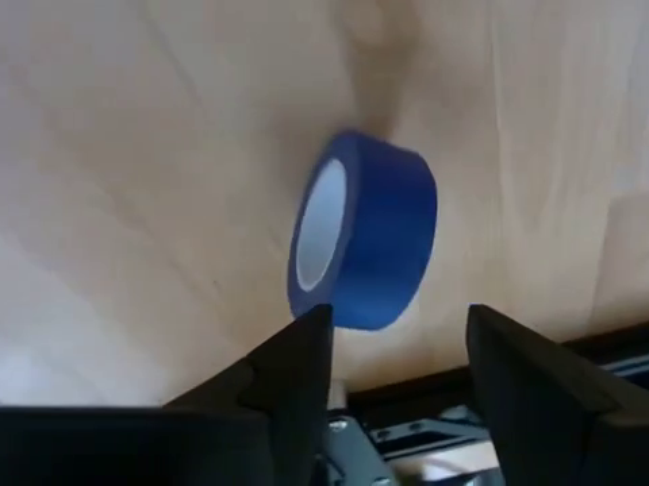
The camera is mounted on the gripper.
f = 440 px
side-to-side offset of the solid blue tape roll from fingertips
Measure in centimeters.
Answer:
0.9 to the left
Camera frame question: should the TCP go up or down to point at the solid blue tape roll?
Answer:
up
